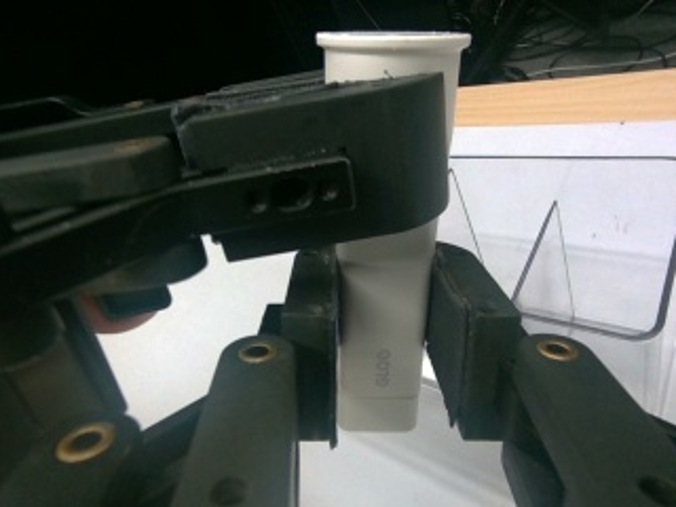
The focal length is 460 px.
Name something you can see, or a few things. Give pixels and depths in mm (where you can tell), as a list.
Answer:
- clear tray [581, 241]
- tube [391, 347]: 119 mm

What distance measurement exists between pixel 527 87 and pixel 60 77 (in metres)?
1.11

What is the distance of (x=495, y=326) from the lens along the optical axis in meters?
0.09

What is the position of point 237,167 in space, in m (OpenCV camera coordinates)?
(-0.012, -0.010, 0.055)

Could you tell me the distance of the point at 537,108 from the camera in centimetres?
39.4

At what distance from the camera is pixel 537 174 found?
17.5cm

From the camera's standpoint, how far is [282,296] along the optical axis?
0.34 m

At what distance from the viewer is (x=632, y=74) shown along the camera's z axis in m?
0.37

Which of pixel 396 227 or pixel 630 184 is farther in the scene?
pixel 630 184

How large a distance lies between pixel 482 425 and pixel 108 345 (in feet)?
1.22

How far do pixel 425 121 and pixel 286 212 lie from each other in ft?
0.09

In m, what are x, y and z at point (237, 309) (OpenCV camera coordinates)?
(-0.076, 0.042, 0.349)

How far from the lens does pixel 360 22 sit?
1.37m

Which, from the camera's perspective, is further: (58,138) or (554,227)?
(554,227)

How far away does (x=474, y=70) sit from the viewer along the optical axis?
5.015 ft

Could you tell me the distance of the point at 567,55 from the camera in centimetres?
152.1

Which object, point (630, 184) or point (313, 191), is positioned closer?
point (313, 191)

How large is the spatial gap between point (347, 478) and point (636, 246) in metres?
0.16
